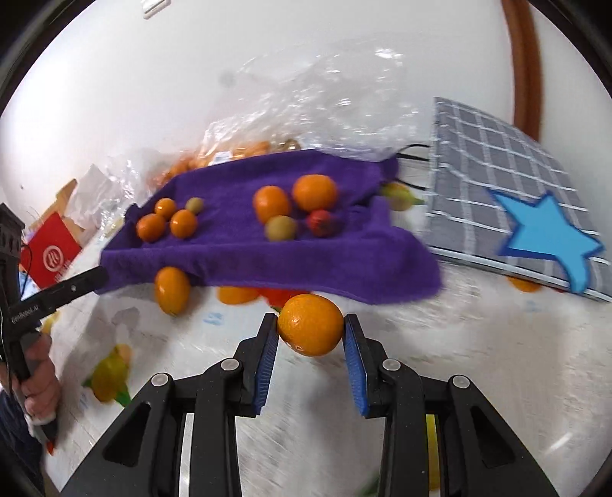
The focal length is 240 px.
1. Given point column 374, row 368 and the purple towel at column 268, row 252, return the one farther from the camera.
That's the purple towel at column 268, row 252.
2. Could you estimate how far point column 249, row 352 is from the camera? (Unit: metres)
It's about 0.086 m away.
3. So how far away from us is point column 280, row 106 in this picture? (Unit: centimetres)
Close to 36.8 cm.
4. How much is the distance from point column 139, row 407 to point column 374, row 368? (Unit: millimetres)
I get 82 mm.
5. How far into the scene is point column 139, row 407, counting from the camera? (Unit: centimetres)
4.9 cm.
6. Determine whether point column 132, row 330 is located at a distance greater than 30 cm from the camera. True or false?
false
